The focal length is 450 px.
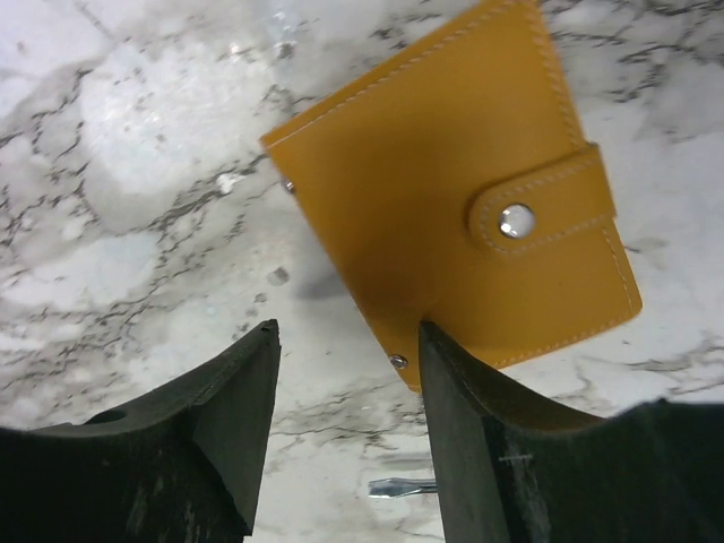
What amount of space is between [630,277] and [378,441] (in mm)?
122

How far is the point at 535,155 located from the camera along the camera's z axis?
0.12m

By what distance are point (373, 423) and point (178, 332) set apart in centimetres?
9.0

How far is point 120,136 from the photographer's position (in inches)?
5.56

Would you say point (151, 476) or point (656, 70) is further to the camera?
point (656, 70)

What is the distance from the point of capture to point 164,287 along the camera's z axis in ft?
0.55

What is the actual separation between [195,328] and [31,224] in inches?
2.73

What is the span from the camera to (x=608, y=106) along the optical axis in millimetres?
124

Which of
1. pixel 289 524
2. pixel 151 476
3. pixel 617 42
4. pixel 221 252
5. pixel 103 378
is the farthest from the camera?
pixel 289 524

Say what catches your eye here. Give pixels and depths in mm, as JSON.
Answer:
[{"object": "metal snap", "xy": [517, 220], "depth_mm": 120}, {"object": "card holder", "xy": [454, 215], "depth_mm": 125}]

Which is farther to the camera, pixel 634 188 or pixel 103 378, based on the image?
pixel 103 378

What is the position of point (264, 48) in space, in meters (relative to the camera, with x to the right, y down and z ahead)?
(-0.029, -0.065, 0.125)

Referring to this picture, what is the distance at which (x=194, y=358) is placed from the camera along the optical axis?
7.21 inches

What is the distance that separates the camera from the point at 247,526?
10.7 centimetres

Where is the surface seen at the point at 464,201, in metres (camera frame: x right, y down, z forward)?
(0.027, -0.020, 0.123)

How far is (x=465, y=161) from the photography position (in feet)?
0.39

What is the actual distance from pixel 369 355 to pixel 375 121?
9.2cm

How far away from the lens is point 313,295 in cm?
16.3
